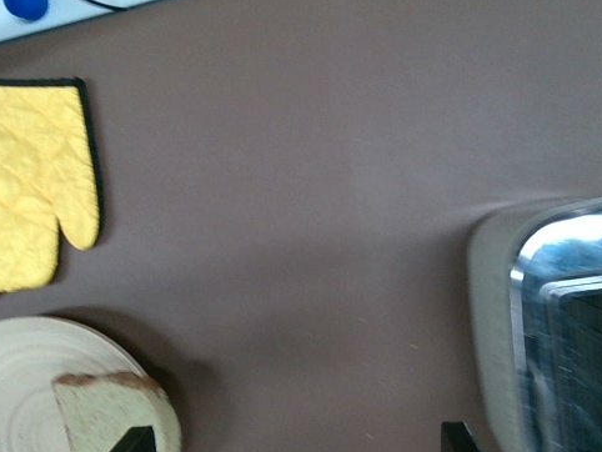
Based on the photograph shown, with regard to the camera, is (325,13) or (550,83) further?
(325,13)

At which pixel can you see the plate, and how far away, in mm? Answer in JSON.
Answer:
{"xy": [4, 430], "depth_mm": 554}

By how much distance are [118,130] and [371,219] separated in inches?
11.40

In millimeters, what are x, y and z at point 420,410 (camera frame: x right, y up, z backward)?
(127, -196, -495)

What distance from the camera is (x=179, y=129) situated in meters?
0.530

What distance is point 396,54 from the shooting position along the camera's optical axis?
0.489 metres

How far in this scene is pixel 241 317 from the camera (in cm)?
52.5

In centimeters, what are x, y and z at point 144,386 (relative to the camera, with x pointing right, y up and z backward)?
(-15.8, -16.2, -48.7)

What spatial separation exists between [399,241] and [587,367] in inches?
8.25

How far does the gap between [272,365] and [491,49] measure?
395 millimetres

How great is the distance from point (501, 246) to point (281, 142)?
260mm

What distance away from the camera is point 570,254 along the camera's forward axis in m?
0.298

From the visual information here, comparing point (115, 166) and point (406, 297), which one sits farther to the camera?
point (115, 166)

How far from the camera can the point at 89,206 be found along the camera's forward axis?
20.87 inches

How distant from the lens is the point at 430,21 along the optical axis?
0.483m

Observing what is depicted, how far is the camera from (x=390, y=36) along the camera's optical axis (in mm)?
490

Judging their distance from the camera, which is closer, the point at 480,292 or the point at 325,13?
the point at 480,292

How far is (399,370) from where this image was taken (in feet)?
1.632
